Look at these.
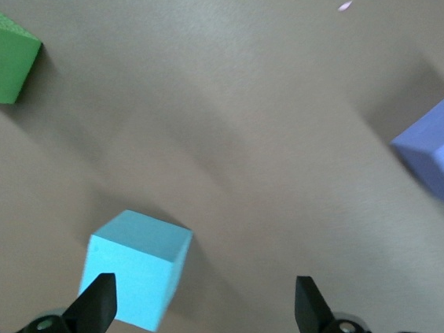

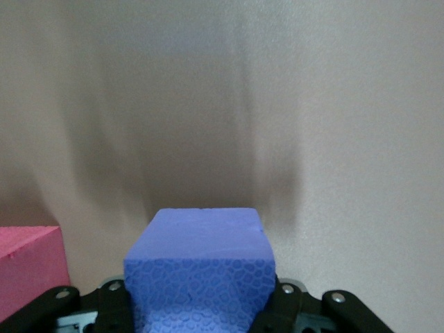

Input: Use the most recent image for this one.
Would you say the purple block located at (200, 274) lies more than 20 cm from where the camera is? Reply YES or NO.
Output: NO.
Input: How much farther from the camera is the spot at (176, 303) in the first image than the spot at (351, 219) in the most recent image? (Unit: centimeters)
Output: 11.1 cm.
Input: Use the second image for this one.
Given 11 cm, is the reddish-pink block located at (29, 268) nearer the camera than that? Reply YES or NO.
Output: NO.
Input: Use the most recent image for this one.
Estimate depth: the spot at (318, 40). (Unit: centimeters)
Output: Approx. 15.3 cm.
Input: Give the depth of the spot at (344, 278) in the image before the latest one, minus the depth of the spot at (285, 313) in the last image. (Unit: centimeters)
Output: 16.2 cm.
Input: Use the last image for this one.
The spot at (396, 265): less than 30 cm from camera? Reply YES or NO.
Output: YES.
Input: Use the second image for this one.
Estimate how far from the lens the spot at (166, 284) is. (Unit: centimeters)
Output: Approx. 10.3 cm.
